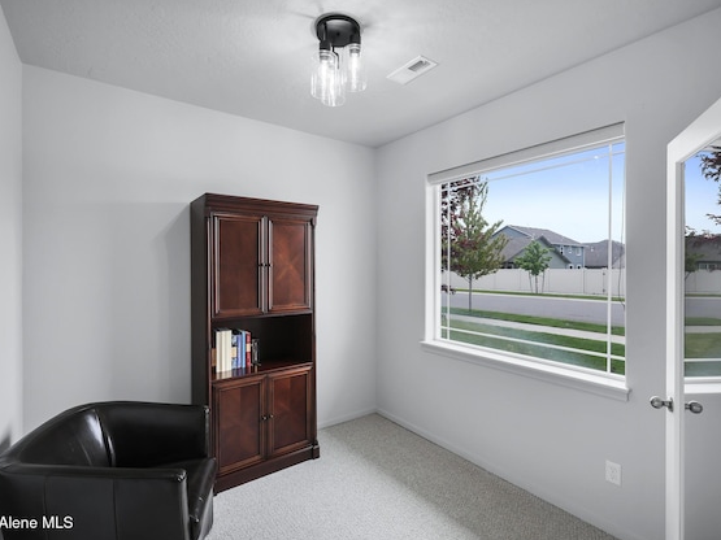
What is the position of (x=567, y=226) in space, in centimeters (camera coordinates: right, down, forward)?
(136, -29, 251)

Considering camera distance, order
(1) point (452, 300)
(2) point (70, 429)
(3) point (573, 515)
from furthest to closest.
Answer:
(1) point (452, 300), (3) point (573, 515), (2) point (70, 429)

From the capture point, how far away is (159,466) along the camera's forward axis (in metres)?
1.99

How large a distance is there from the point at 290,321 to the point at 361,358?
0.97 metres

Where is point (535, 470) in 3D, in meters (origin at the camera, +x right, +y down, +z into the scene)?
(1.14, 1.31, 2.47)

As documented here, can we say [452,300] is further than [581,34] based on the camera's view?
Yes

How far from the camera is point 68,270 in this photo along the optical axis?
232 centimetres

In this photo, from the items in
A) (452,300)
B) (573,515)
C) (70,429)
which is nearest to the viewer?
(70,429)

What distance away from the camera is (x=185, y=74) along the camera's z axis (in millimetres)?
2352

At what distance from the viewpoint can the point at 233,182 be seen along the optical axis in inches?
118

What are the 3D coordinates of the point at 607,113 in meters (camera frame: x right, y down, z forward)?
(1.38, -0.88, 2.14)

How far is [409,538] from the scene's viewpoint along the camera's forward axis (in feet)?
6.75

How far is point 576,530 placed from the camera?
2128 millimetres

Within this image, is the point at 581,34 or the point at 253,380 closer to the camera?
the point at 581,34

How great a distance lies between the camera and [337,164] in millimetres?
3584

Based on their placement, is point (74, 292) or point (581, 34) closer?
point (581, 34)

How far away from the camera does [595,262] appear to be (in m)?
2.34

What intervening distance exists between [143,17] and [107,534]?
2250 millimetres

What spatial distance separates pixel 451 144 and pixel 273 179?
150 centimetres

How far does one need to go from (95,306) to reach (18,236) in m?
0.57

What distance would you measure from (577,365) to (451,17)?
83.9 inches

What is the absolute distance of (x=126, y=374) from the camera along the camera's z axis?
251 centimetres

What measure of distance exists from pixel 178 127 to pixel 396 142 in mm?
1884
